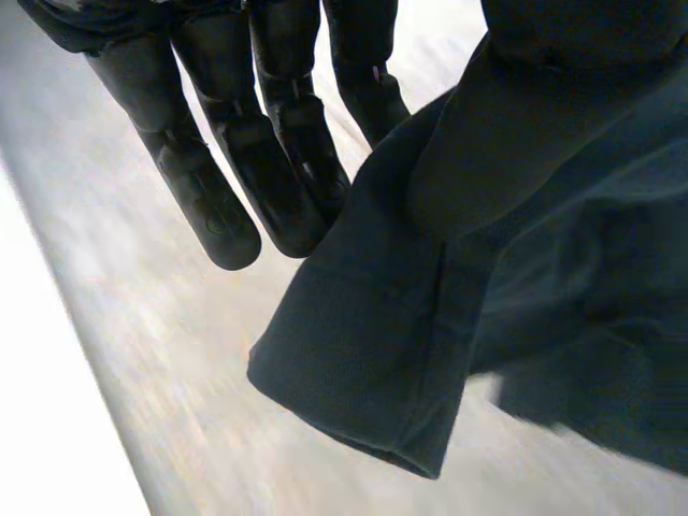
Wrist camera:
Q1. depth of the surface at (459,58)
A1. about 72 cm

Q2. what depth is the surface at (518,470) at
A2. about 51 cm

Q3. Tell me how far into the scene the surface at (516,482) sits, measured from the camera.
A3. about 51 cm

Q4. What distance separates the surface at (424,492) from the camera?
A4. about 52 cm

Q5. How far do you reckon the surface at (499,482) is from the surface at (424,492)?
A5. about 9 cm

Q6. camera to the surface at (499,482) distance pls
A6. about 51 cm

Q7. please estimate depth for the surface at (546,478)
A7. about 50 cm

